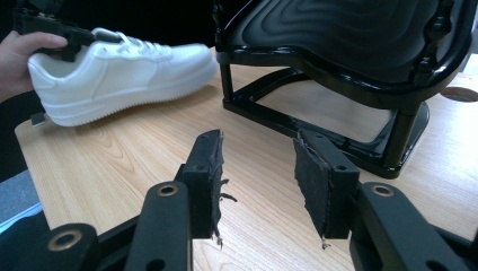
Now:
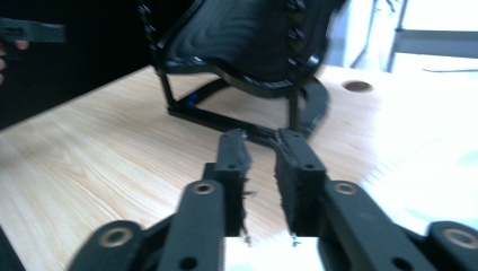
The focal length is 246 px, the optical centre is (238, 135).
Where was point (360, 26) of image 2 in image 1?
hidden
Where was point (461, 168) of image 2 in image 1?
out of view
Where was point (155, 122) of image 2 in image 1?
[210, 117]
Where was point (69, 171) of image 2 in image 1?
[117, 164]
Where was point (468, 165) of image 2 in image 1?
out of view
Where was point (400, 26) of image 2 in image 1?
out of view
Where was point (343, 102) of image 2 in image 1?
[442, 112]
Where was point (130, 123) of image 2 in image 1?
[182, 115]
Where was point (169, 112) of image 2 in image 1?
[226, 106]
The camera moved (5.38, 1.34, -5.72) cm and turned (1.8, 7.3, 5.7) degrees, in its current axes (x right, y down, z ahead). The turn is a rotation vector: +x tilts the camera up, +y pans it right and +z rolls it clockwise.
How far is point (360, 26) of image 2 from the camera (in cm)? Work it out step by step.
Match in image 1: hidden, so can't triangulate
Estimated depth: about 179.5 cm
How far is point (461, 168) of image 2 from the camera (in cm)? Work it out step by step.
Match in image 1: out of view, so can't triangulate
Estimated depth: about 27.8 cm
